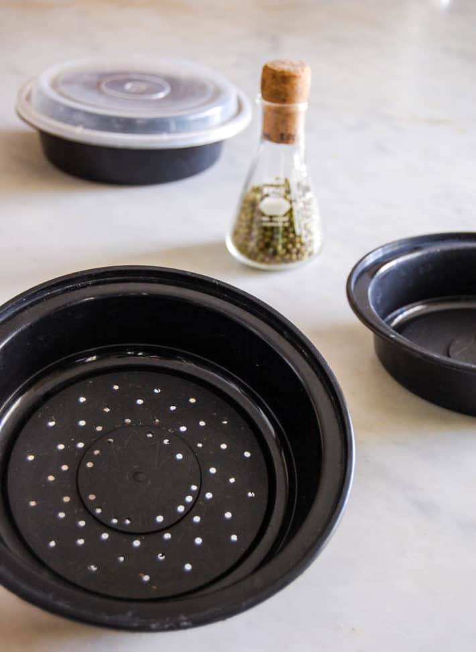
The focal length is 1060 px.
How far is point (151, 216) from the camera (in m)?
0.809
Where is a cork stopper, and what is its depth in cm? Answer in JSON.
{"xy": [283, 98], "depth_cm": 67.8}
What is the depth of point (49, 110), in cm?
81.1
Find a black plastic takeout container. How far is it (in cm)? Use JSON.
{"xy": [133, 117], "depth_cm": 79.9}
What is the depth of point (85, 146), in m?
0.811
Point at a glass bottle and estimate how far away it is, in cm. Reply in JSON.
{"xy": [279, 178], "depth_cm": 73.0}
